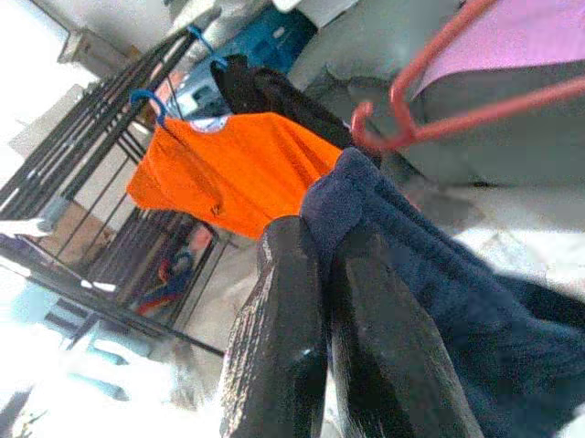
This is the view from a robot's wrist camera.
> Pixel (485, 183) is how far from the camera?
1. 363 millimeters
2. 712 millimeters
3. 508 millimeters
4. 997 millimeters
4. 997 millimeters
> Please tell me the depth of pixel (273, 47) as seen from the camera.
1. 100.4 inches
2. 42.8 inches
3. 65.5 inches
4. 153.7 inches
2. 42.8 inches
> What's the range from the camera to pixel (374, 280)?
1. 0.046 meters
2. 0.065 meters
2. 0.065 meters
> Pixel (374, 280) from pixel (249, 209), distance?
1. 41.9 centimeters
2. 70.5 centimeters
2. 70.5 centimeters
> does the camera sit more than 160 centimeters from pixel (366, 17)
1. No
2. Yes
1. No
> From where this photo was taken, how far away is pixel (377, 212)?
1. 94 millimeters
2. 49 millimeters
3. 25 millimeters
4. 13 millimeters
1. 94 millimeters
